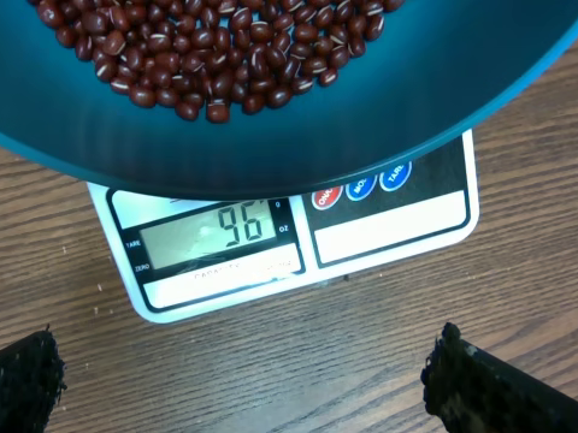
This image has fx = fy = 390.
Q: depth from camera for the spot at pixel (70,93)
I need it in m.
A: 0.098 m.
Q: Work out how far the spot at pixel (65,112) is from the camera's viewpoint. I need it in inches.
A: 3.5 in.
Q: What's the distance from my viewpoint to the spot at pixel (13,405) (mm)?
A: 75 mm.
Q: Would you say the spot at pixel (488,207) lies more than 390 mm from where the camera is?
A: No.
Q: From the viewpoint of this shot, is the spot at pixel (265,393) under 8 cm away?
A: No.
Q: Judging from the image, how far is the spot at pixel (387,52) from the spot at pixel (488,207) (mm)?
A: 103 mm.
